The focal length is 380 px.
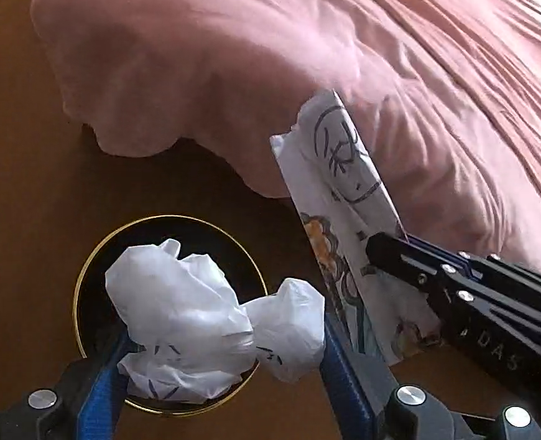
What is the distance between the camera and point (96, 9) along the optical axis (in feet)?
1.000

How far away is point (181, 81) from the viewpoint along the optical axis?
1.147 ft

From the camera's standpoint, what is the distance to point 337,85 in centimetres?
37.3

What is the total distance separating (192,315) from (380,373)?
50 mm

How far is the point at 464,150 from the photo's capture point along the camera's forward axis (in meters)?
0.506

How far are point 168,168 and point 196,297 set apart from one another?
2.170ft

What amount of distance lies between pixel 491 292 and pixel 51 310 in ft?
2.029

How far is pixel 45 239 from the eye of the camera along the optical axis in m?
0.571

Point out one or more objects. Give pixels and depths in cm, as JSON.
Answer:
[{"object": "crumpled white plastic bag", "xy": [196, 317], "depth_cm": 9.4}, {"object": "pink cover", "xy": [346, 12], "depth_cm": 49.2}, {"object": "wrapper", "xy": [339, 173], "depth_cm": 21.1}]

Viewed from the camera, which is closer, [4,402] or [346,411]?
[346,411]

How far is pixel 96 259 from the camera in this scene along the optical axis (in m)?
0.401

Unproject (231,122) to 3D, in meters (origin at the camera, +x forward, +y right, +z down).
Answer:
(0.409, -0.042, -0.107)

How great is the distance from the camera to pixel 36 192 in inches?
23.03

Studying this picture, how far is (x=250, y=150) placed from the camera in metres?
0.447

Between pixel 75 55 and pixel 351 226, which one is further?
pixel 75 55

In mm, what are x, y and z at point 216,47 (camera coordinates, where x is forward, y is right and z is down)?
(330, -47, -162)

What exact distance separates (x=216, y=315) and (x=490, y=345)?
9.5 centimetres

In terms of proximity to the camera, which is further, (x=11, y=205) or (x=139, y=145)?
(x=11, y=205)
